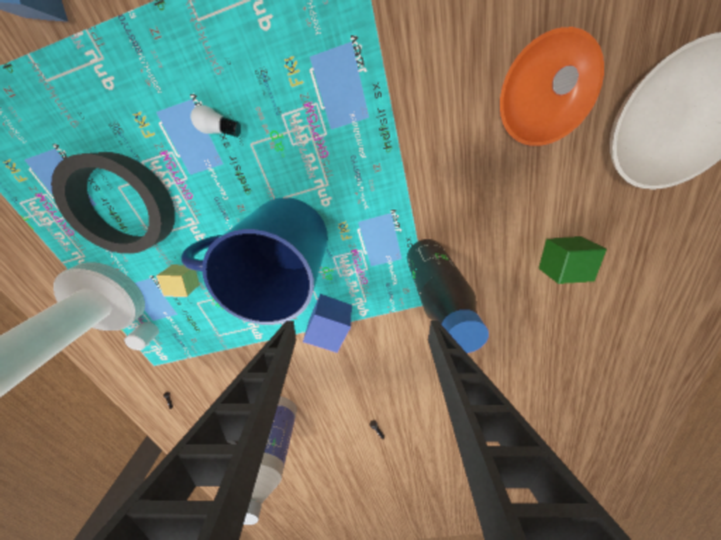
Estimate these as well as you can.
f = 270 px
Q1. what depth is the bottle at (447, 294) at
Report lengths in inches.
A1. About 8.3 in.

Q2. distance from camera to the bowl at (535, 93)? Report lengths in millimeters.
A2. About 237 mm.

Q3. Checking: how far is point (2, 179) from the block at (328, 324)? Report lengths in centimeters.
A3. About 36.7 cm.

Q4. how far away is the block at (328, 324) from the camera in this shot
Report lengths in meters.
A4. About 0.305 m.

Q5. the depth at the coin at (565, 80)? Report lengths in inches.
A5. About 9.0 in.

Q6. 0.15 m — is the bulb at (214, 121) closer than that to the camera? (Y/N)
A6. N.

